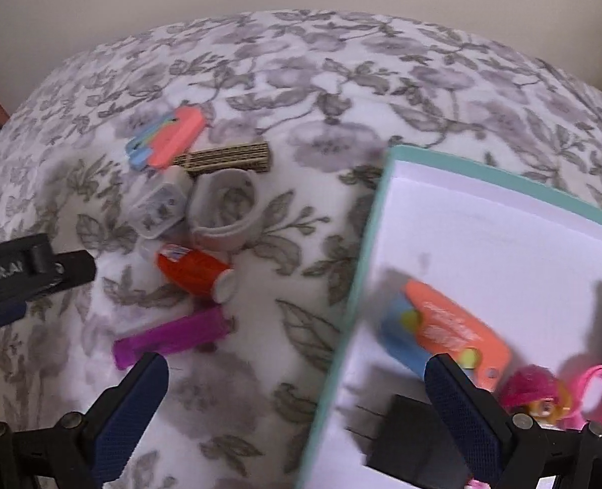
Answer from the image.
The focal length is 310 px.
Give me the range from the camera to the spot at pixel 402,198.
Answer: 198 millimeters, roughly.
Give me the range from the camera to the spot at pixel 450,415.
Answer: 80 millimeters, roughly.
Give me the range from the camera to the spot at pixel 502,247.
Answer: 174 millimeters, roughly.
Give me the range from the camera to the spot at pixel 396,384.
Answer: 147 millimeters, roughly.
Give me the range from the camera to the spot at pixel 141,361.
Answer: 89 millimeters, roughly.
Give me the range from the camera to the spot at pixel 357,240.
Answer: 192 millimeters, roughly.
